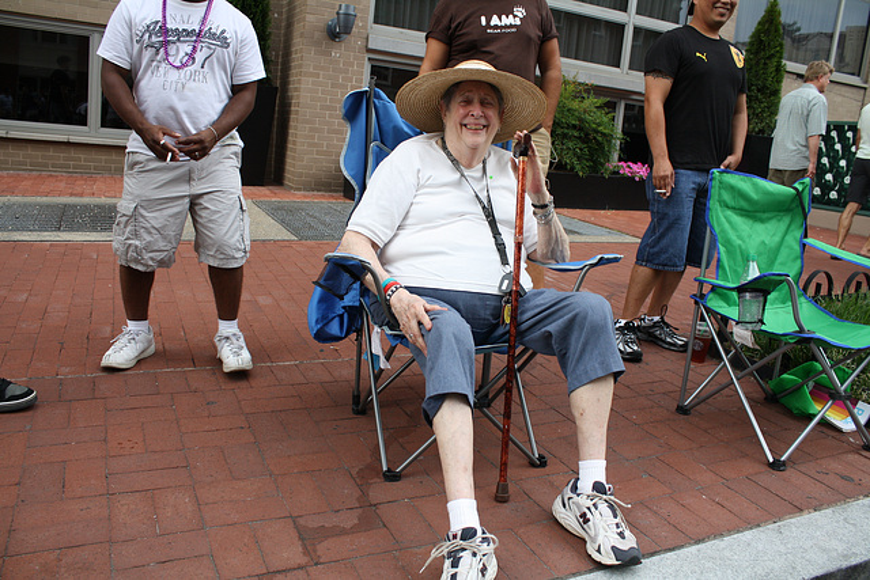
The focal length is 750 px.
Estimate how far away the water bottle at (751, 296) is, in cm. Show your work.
Opposite edges: (753, 254), (751, 330)
Actual span ~ 34.1 cm
Apparent span = sqrt((753 - 751)**2 + (330 - 254)**2) = 76 px
Distance from the camera = focal length * actual span / apparent span = 750 * 34.1 / 76 = 336.5 cm
